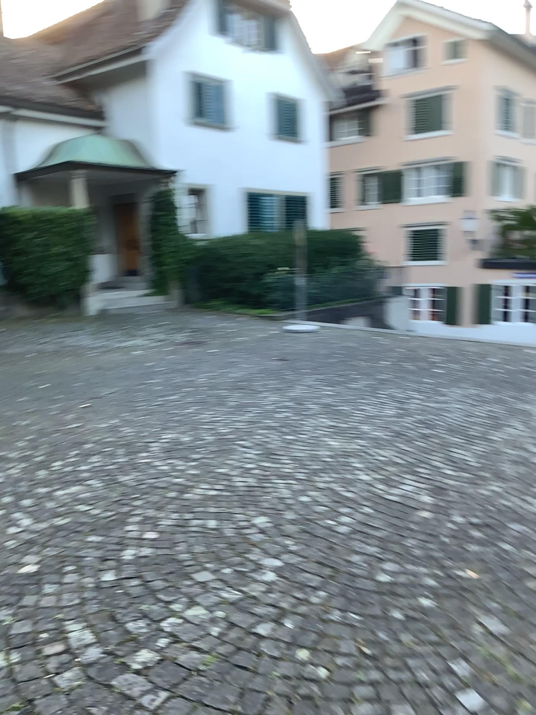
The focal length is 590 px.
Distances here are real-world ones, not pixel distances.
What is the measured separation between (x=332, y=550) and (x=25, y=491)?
1.84m

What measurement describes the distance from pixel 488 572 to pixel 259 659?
1202 mm

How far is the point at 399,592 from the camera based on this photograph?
2480mm

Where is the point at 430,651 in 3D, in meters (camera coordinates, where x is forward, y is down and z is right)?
(2.09, 1.06, 0.57)

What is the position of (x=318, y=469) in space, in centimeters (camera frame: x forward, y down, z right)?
(402, 81, 35)

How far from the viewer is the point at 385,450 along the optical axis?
14.7 feet

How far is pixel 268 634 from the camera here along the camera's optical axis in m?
2.16

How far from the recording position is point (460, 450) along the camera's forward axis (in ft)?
14.7

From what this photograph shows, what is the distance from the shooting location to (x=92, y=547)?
280 centimetres

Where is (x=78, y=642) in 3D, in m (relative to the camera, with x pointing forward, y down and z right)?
(2.08, 1.03, -0.66)

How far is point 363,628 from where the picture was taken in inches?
87.3

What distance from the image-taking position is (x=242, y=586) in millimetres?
2479

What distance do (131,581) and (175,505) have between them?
2.75 feet

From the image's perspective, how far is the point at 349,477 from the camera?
3869 millimetres

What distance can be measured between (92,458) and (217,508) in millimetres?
1239

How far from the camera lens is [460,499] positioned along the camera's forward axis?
11.6ft
